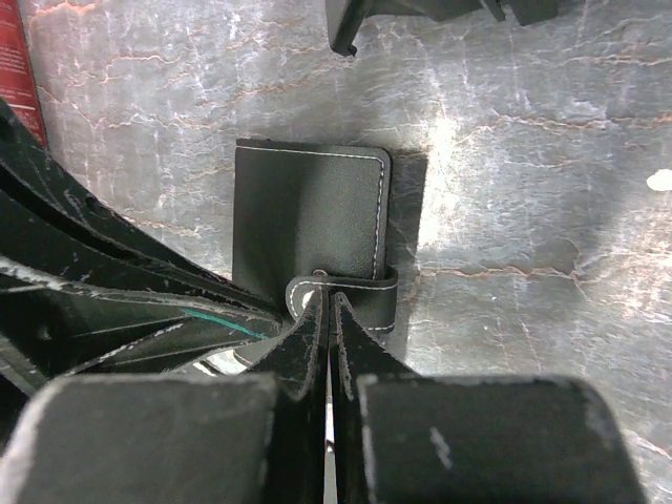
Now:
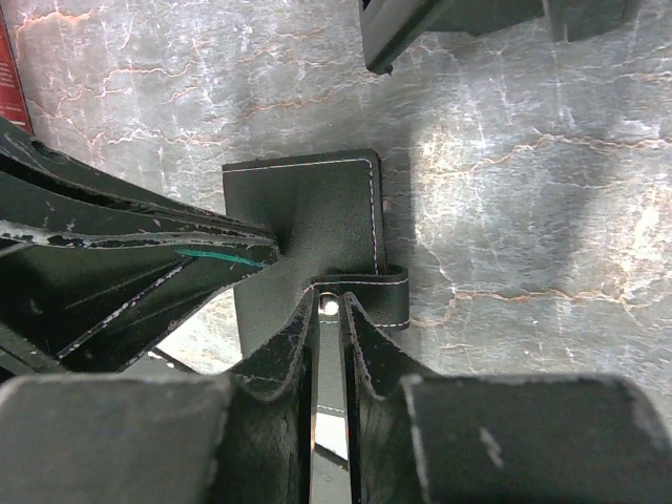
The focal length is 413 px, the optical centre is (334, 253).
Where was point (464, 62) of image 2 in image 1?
[430, 47]
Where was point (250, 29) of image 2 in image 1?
[238, 18]
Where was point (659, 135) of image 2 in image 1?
[606, 116]
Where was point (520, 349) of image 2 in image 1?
[479, 324]
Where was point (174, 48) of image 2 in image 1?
[170, 36]
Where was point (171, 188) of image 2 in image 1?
[165, 170]
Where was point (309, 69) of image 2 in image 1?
[290, 55]
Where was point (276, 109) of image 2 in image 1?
[260, 94]
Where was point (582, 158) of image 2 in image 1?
[536, 138]
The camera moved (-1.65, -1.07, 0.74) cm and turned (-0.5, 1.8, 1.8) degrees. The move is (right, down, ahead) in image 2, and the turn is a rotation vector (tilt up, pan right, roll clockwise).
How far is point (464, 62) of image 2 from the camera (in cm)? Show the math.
Same point in image 1: (430, 47)
Lens distortion: small
With the camera's turn undone = (430, 47) rotated by (0.5, -1.8, -1.8) degrees = (410, 41)
Parallax in x = 410 - 464 = -54 px
Pixels from centre = 410 - 334 = 76 px
Depth = (focal length * move right - pixels from centre * move ahead) / parallax = (413 * (-1.65) - 76 * 0.74) / (-54) = (-681.45 - 56.24) / (-54) = -737.69 / (-54) = 13.7 cm
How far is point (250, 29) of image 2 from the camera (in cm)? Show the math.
Same point in image 1: (238, 18)
Lens distortion: small
With the camera's turn undone = (238, 18) rotated by (0.5, -1.8, -1.8) degrees = (216, 15)
Parallax in x = 216 - 250 = -34 px
Pixels from centre = 216 - 334 = -118 px
Depth = (focal length * move right - pixels from centre * move ahead) / parallax = (413 * (-1.65) - (-118) * 0.74) / (-34) = (-681.45 - (-87.32)) / (-34) = -594.13 / (-34) = 17.5 cm
